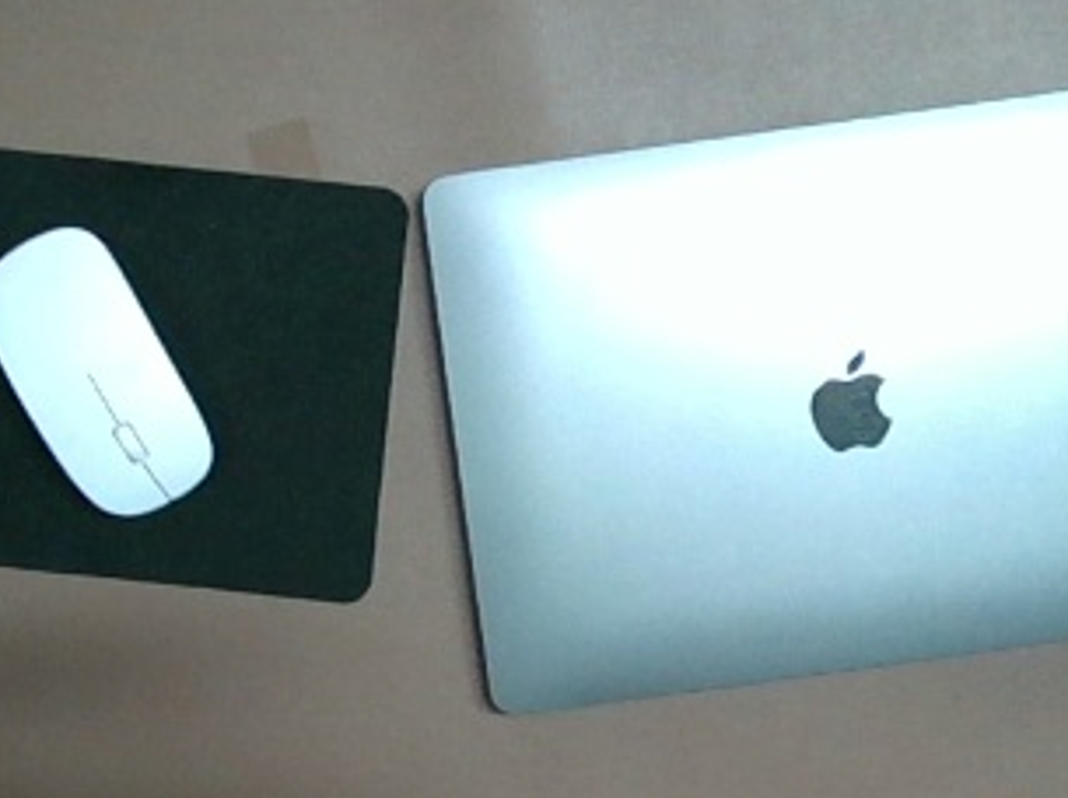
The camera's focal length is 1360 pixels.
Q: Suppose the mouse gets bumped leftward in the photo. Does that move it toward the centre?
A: No
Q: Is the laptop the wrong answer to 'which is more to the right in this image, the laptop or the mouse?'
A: No
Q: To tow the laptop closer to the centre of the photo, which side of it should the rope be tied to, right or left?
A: Left
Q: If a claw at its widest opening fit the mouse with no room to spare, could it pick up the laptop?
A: No
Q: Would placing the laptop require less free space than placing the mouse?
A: No
